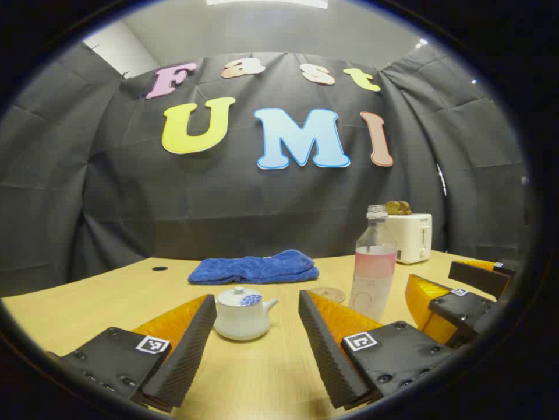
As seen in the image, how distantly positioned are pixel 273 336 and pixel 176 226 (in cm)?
62.1

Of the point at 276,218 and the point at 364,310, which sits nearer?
the point at 364,310

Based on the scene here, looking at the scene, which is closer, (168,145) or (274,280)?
(274,280)

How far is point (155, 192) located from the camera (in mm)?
642

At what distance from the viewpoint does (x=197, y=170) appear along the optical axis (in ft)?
2.213

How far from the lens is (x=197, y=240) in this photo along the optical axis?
672mm

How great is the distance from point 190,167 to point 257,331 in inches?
27.19

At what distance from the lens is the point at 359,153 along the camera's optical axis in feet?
2.427

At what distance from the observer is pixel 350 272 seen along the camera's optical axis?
501 millimetres

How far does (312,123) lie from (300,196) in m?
0.370

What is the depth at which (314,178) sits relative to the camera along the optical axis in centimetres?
71.9

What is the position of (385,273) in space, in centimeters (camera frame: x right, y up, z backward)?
(14.2, -9.1, -20.3)

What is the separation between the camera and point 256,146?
70.6 cm

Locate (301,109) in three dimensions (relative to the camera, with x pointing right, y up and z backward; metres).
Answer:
(0.117, 0.511, -0.730)

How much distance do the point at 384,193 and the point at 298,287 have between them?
2.024 feet

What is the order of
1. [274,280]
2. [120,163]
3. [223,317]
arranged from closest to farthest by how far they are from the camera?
[223,317], [274,280], [120,163]

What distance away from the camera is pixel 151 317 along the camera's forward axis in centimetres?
21.8

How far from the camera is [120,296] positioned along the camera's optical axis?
0.262 m

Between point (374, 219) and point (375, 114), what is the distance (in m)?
0.883

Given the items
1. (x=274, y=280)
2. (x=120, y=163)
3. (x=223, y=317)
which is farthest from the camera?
(x=120, y=163)

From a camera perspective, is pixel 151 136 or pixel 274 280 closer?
pixel 274 280

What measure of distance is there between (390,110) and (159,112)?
123.9 centimetres

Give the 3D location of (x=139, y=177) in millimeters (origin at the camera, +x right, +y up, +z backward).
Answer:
(-594, 166, -624)
